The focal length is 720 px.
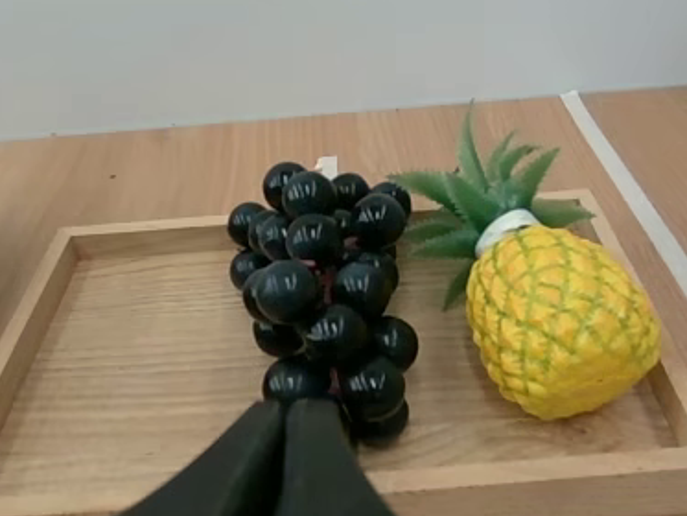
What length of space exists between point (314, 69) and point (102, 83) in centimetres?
13.8

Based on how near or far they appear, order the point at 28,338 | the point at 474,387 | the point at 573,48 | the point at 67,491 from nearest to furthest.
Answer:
the point at 67,491
the point at 474,387
the point at 28,338
the point at 573,48

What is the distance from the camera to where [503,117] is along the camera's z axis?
1.506 feet

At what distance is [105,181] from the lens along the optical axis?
17.11 inches

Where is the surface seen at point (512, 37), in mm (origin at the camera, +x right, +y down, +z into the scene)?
(109, -142, 451)

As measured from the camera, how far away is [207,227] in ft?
1.13

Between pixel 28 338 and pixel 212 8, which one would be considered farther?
pixel 212 8

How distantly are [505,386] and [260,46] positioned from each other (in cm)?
29.3

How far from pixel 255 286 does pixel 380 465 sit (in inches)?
2.95

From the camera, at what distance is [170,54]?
0.45 m

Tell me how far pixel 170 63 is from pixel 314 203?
0.766 feet

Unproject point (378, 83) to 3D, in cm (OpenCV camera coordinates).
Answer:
(2.3, -11.5, 46.9)

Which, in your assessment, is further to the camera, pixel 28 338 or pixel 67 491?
pixel 28 338

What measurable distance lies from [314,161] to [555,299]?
23.3 cm

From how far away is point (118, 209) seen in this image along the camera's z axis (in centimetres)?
40.9

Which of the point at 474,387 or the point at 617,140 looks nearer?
the point at 474,387

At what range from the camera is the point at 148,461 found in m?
0.26

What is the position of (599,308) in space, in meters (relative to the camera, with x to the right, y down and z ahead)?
(0.082, 0.016, 0.225)

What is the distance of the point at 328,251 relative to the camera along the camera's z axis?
0.836 feet

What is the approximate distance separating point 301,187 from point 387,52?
0.21 meters

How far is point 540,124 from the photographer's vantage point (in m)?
0.45

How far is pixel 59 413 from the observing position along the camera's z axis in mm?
278

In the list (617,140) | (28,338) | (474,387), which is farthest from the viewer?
(617,140)
